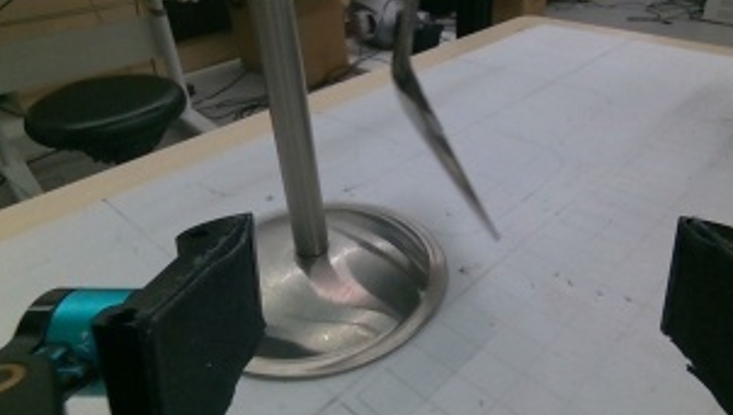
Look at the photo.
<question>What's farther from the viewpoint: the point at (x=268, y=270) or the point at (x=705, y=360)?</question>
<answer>the point at (x=268, y=270)</answer>
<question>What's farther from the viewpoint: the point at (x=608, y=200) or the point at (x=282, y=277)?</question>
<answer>the point at (x=608, y=200)</answer>
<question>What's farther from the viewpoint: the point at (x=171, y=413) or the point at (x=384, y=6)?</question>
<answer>the point at (x=384, y=6)</answer>
